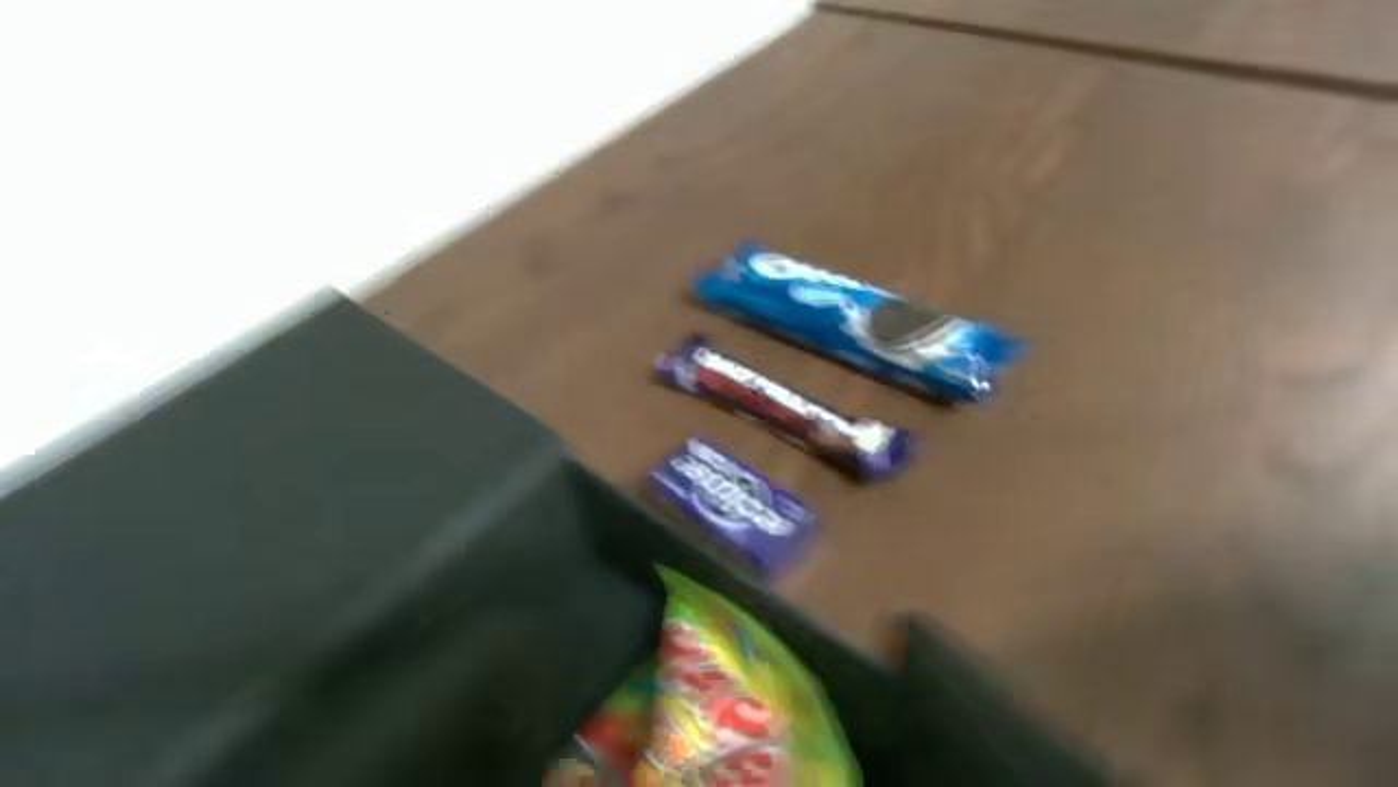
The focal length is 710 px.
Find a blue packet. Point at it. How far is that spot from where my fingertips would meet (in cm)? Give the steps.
Where the fingertips would meet: pixel (697, 645), depth ≈ 9.5 cm
Blue packet: pixel (940, 353), depth ≈ 36.9 cm
Ahead = object depth - fingertip depth = 36.9 - 9.5 = 27.4 cm
Right of the fingertips ≈ 12.4 cm
Down from the fingertips ≈ -5.5 cm
Distance = √(ahead² + right² + down²) = √(27.4² + 12.4² + (-5.5)²) = 30.6 cm
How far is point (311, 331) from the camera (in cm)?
34.4
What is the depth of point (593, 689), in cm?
28.9
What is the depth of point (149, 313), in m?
0.425
